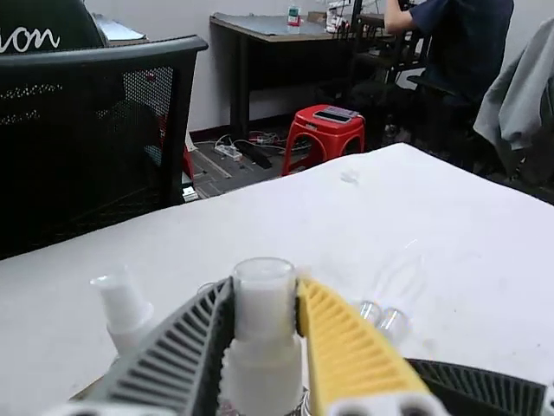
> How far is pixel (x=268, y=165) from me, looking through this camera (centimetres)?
It's 223.4 cm away.
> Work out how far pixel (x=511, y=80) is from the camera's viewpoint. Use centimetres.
134.3 cm.
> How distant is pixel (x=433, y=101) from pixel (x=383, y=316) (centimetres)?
That's roughly 150.4 cm.
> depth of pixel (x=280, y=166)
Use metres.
Pixel (x=280, y=166) sits about 2.244 m away.
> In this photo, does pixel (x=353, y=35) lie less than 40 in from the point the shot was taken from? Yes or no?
No
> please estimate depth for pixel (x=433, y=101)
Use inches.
65.0 in.
